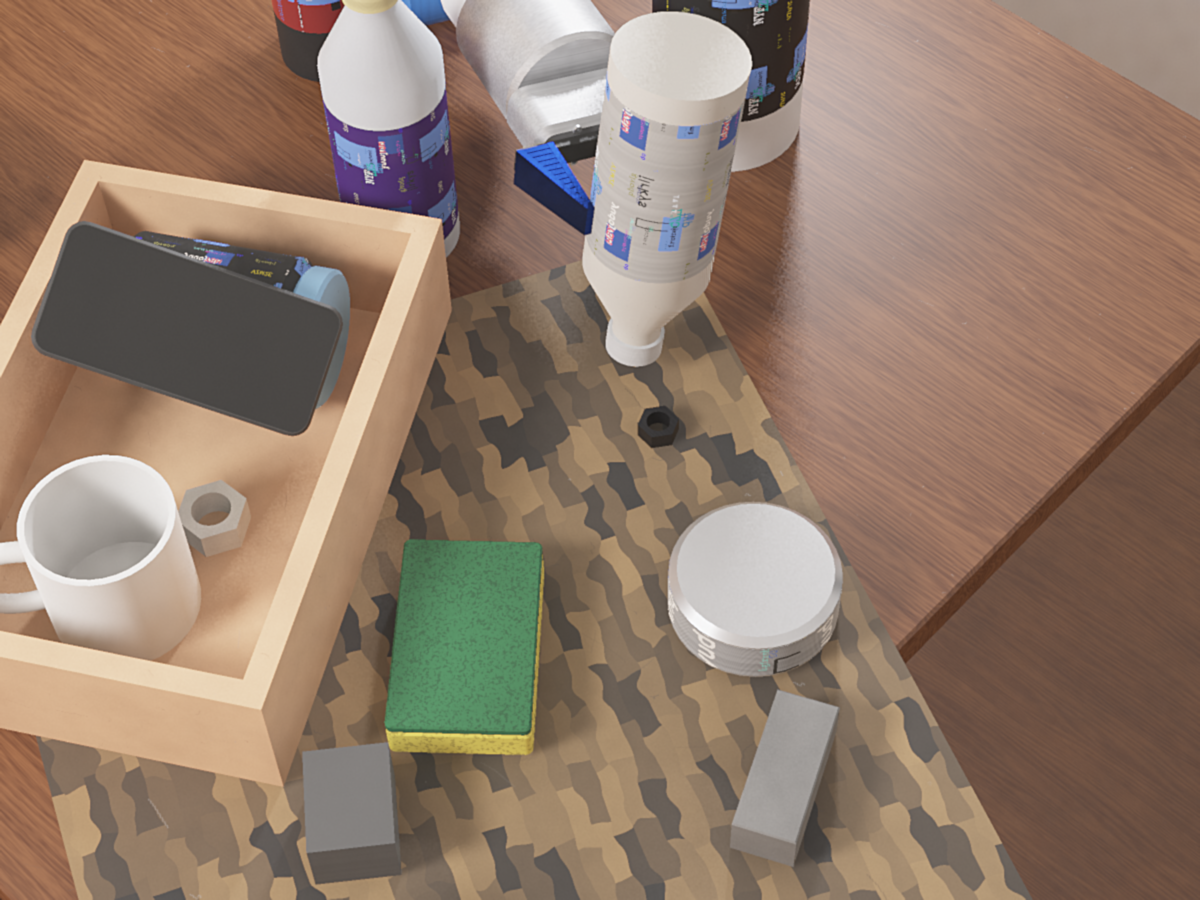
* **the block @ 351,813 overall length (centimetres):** 6.0
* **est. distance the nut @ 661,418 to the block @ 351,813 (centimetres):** 28.5
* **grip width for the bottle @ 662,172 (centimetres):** 6.5
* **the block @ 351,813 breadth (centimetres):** 4.2
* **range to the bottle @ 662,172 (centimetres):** 102.9
